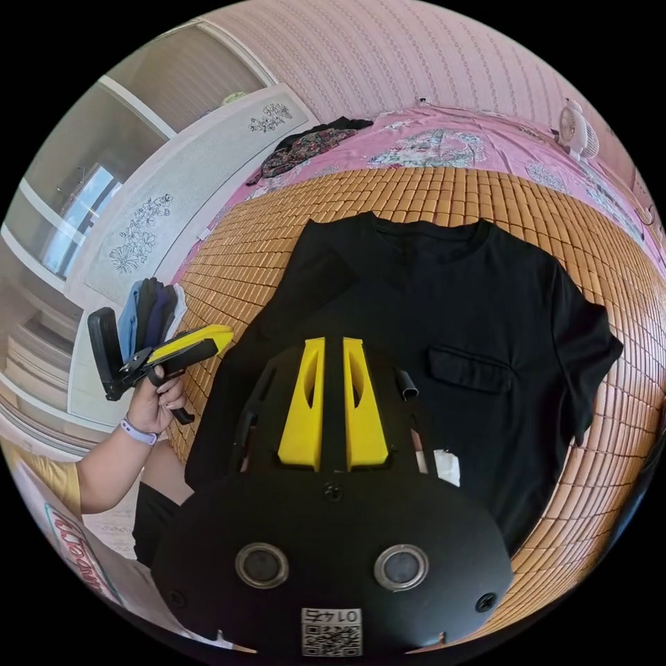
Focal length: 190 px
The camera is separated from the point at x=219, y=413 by 24.1 cm.
